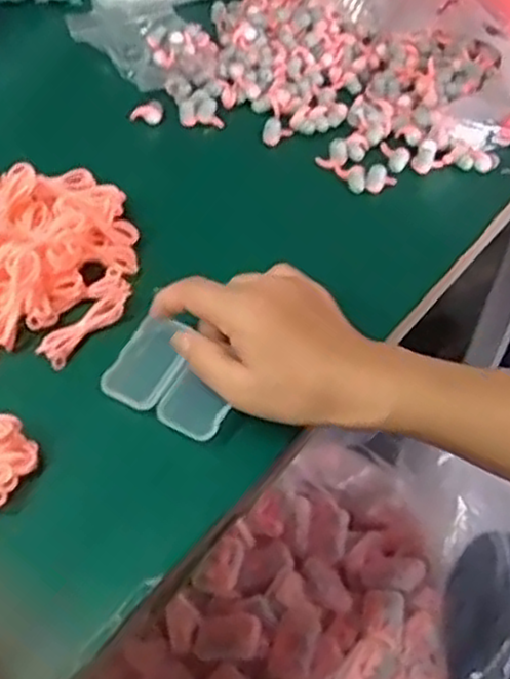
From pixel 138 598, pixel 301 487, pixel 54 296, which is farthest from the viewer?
pixel 301 487

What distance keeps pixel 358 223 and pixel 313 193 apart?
44mm

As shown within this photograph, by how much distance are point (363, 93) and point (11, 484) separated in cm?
42.1

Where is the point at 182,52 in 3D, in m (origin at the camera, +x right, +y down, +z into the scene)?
(-0.060, -0.238, 0.640)

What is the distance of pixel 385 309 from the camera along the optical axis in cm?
67.1

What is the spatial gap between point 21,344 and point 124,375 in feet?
0.229

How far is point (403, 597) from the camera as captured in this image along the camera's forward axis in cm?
70.2

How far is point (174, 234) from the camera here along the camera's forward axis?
0.666 meters

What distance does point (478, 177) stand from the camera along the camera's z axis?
1.946 ft

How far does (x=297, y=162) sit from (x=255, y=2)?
0.176m

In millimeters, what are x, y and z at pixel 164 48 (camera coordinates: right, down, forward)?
(-74, -242, 642)

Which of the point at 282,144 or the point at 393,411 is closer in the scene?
the point at 393,411

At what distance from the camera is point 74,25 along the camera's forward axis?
678 millimetres

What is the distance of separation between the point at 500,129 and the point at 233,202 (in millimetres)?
222

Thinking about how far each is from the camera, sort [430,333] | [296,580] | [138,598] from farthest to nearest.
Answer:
[430,333], [296,580], [138,598]

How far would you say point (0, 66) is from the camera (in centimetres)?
71.8

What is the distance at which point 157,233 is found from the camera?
2.183 ft

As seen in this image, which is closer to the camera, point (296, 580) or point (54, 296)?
point (54, 296)

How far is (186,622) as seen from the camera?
703mm

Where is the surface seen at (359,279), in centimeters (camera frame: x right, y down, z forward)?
(9.0, -5.2, 66.5)

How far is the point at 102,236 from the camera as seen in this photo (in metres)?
0.516

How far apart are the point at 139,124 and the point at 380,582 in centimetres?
45.6

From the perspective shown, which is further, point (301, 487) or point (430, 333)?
point (430, 333)
